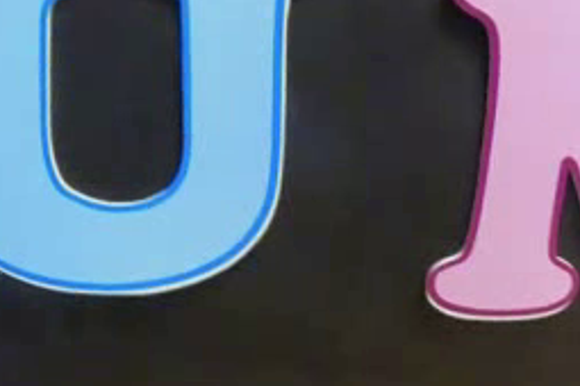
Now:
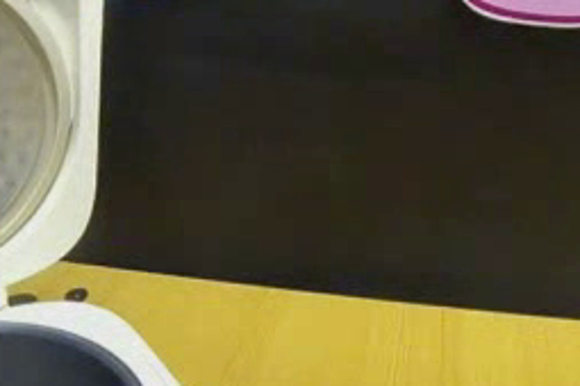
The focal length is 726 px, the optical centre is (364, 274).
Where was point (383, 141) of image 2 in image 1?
out of view
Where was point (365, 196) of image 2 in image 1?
out of view
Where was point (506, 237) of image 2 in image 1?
out of view
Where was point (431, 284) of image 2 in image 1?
out of view
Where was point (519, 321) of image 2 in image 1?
out of view
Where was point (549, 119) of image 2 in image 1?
out of view
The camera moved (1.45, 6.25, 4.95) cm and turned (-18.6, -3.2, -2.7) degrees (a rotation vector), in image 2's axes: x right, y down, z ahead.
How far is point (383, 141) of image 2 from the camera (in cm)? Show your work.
Match in image 1: out of view, so can't triangulate
Estimated depth ≈ 56.6 cm
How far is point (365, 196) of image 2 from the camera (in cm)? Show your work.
Match in image 1: out of view, so can't triangulate
Estimated depth ≈ 60.8 cm
